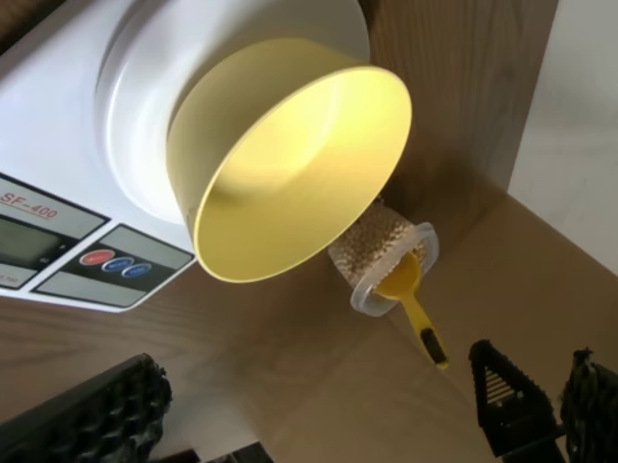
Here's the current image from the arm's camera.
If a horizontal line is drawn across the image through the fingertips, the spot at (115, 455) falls below it.
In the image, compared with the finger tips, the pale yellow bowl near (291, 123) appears higher.
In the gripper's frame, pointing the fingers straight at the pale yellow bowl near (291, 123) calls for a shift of 4.0 cm to the left and 2.8 cm up.
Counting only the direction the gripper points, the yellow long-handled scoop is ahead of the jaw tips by 33.9 cm.
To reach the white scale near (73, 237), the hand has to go left.
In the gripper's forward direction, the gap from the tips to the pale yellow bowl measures 14.7 cm.
